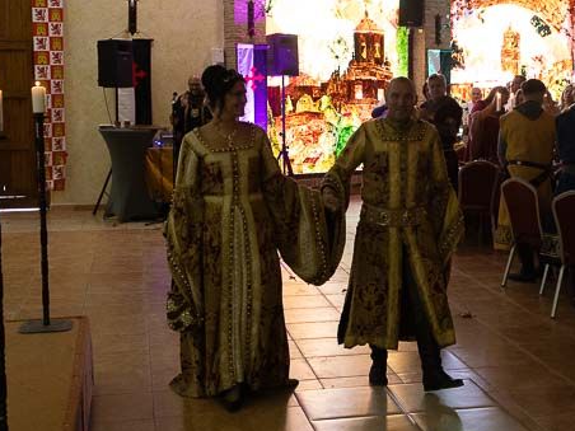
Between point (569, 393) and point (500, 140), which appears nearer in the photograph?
point (569, 393)

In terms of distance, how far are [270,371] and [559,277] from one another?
2320 millimetres

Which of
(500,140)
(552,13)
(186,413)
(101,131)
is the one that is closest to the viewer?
(186,413)

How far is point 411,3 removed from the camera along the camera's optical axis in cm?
1385

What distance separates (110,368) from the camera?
568cm

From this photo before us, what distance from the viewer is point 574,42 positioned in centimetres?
1702

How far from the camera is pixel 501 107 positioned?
11.7m

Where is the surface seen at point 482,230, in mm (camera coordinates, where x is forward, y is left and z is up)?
(9752, -2006, -157)

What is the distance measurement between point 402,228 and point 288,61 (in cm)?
740

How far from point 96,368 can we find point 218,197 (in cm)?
152

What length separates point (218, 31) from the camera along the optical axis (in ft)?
41.7

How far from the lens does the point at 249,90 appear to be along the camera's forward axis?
43.4ft

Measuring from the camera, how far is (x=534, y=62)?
664 inches

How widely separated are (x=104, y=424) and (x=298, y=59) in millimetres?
8623

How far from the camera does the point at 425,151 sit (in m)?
4.87

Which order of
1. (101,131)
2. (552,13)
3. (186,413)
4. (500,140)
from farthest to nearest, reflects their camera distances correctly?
(552,13) → (101,131) → (500,140) → (186,413)

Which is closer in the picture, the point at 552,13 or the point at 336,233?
the point at 336,233

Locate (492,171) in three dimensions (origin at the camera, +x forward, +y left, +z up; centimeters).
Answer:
(867, -188, 41)

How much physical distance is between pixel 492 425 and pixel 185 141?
203cm

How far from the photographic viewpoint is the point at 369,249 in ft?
16.3

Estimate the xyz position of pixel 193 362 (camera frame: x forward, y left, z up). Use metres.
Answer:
(4.99, 0.46, -0.74)

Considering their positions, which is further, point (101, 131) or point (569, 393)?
point (101, 131)

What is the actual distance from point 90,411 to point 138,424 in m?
0.23
